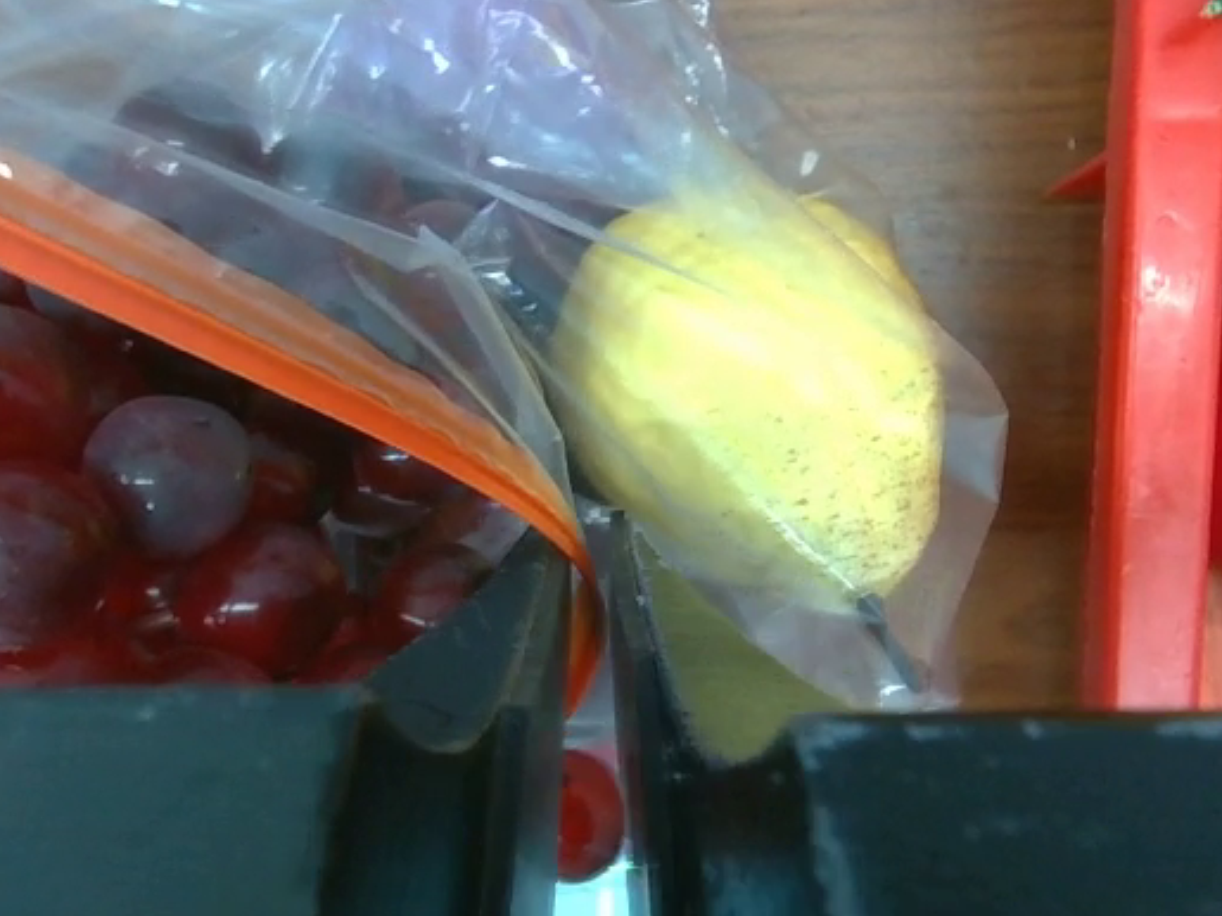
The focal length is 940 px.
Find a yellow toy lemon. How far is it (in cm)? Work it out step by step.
Position in the image: (755, 385)
Edges: (558, 329), (941, 441)
Span in the image = √((941 − 558)² + (441 − 329)²) = 399 px
Physical span ≈ 7.2 cm
Depth = focal length × physical span ÷ span in the image = 940 × 7.2 ÷ 399 = 17.0 cm
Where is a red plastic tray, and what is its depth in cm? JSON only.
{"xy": [1147, 266], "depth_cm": 13.8}
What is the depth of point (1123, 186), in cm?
14.0
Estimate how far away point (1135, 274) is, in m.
0.14
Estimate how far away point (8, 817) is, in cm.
3.1
